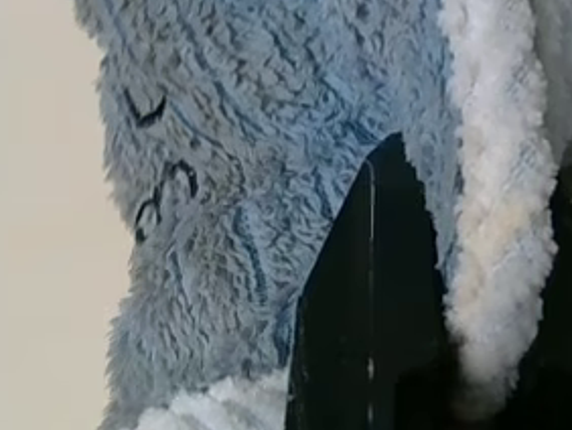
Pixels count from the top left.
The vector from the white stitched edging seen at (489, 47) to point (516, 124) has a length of 9 millimetres.
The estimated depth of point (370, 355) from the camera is 80 millimetres.
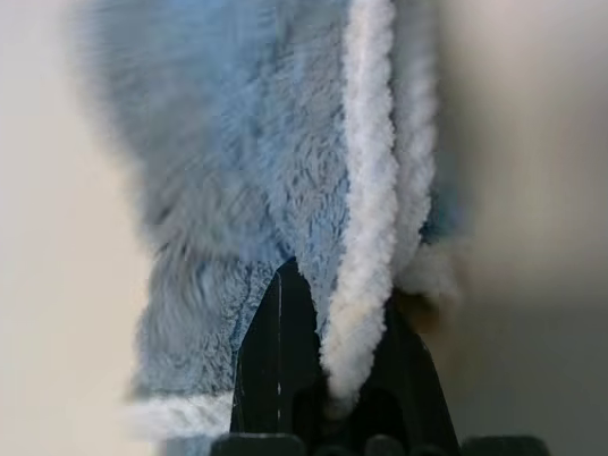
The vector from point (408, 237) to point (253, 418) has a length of 56 millimetres.
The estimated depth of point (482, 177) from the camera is 121 millimetres.
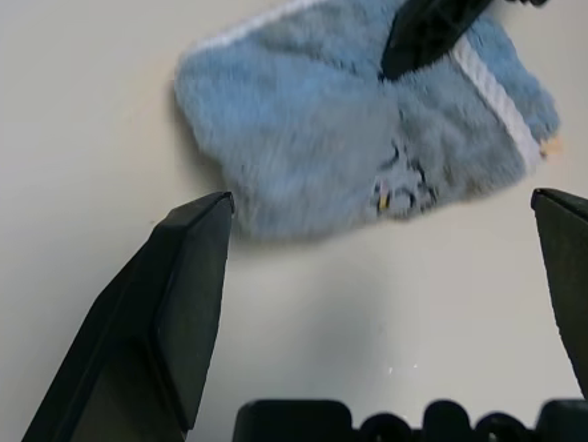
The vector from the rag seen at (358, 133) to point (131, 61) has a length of 111 millimetres.
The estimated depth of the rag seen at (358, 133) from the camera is 214 millimetres.
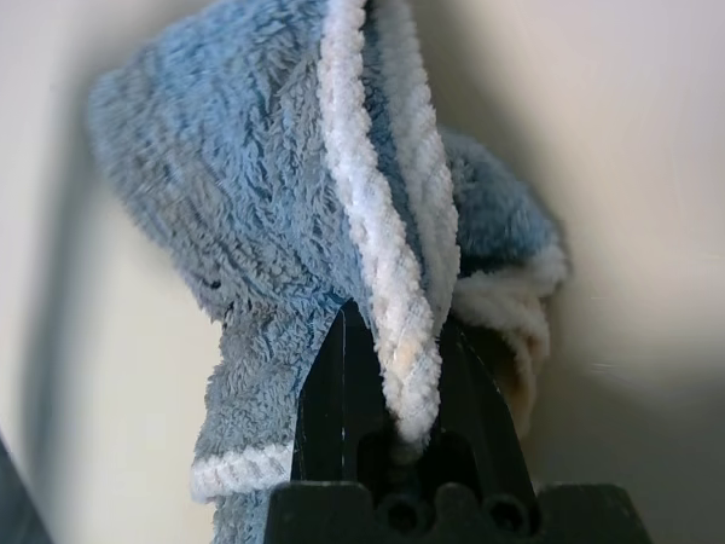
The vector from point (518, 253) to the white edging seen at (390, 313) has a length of 33 millimetres.
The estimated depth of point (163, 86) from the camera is 134 millimetres.
